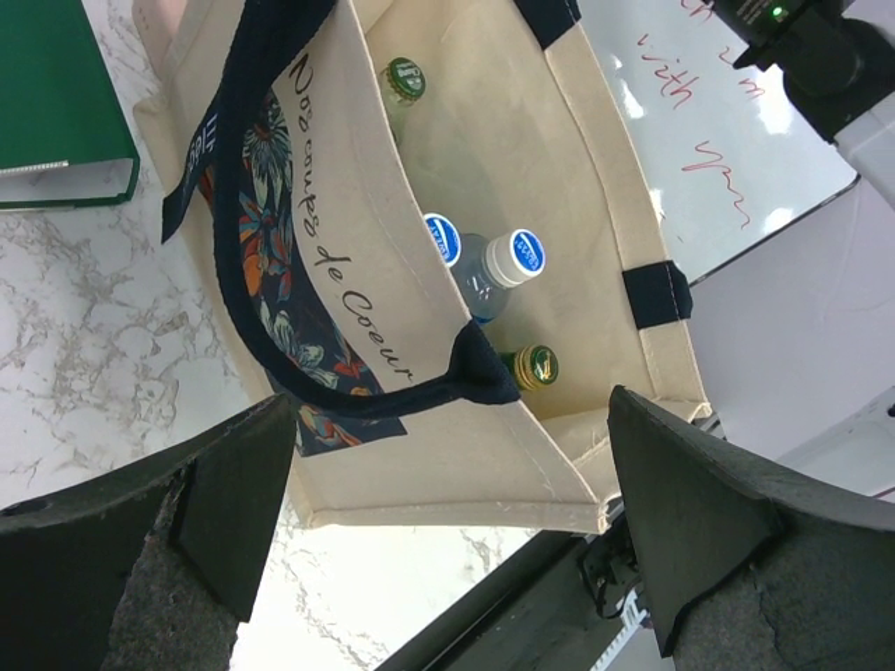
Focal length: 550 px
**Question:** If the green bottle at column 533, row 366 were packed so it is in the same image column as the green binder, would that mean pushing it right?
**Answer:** no

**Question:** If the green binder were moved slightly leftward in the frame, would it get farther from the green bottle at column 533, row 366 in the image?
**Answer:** yes

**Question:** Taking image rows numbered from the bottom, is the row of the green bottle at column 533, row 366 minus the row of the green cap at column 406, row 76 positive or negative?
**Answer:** negative

